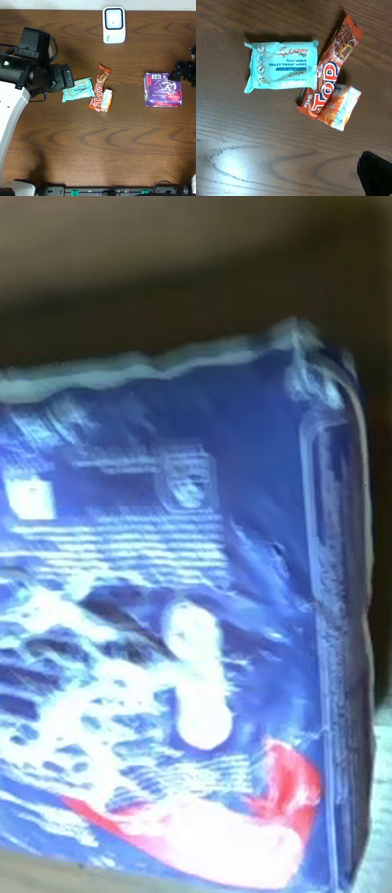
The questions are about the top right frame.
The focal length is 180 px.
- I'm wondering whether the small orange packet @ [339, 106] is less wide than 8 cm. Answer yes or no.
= Yes
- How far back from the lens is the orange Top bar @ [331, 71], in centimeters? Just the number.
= 29.7
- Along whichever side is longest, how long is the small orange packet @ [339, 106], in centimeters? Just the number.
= 7.1
